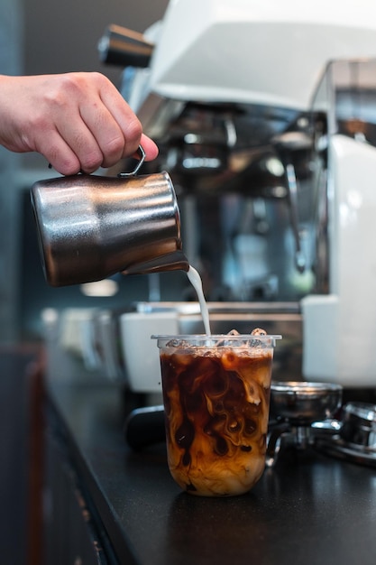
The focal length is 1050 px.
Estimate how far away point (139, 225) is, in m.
0.765
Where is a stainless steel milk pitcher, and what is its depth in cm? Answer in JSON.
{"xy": [107, 226], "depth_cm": 75.2}
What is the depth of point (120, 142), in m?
0.772
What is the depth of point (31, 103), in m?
0.776
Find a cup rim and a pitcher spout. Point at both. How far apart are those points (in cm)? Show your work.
Cup rim: pixel (217, 338), depth ≈ 73.6 cm
Pitcher spout: pixel (160, 264), depth ≈ 78.9 cm
Difference across the image ≈ 6.7 cm
Depth difference = 78.9 - 73.6 = 5.3 cm
Distance = sqrt(difference across the image^2 + depth difference^2) = sqrt(6.7^2 + 5.3^2) = 8.5 cm
